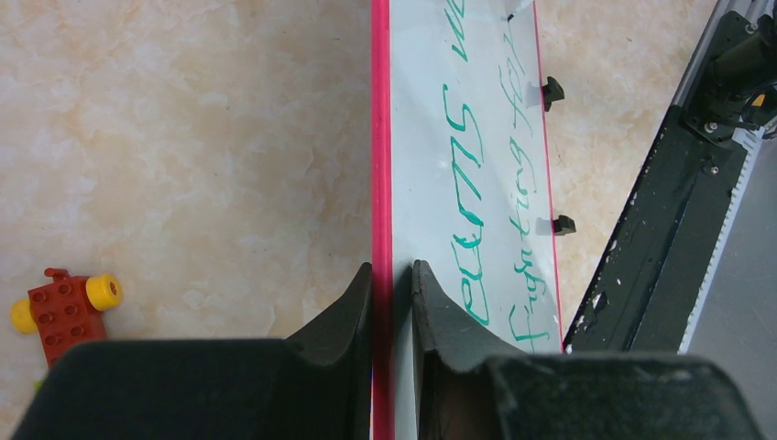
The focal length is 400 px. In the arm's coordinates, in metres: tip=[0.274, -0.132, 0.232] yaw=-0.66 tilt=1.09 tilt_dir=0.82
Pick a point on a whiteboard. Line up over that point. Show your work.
Whiteboard: at (470, 182)
Where the gripper would land: (395, 271)
Error right in the image ≈ 0.047 m
Error up in the image ≈ 0.050 m
Image right, in the arm's axes = (cos(yaw), sin(yaw)) = (cos(-0.66), sin(-0.66)) = (0.790, -0.613)
Image up, in the arm's axes = (-sin(yaw), cos(yaw)) = (0.613, 0.790)
Move = error right × image right + error up × image up = 0.047 × (0.790, -0.613) + 0.050 × (0.613, 0.790) = (0.068, 0.011) m
Target = tip + move = (0.274, -0.132) + (0.068, 0.011) = (0.342, -0.121) m
Length of the move = √(0.068² + 0.011²) = 0.069 m
Lined up before the move (within 0.02 m)? 0.069 ≥ 0.02, so no
